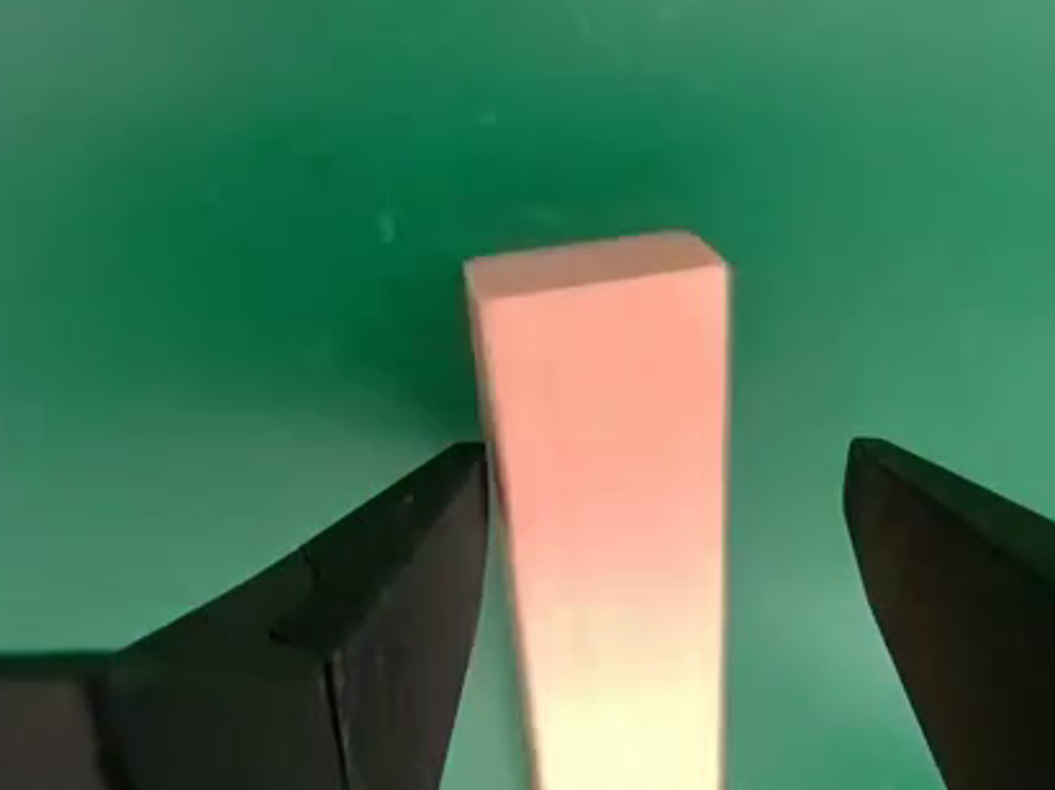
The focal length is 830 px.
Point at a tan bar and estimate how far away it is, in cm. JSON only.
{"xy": [596, 314], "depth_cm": 9.0}
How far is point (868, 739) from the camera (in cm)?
16.6
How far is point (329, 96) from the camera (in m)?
0.089
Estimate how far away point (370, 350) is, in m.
0.103
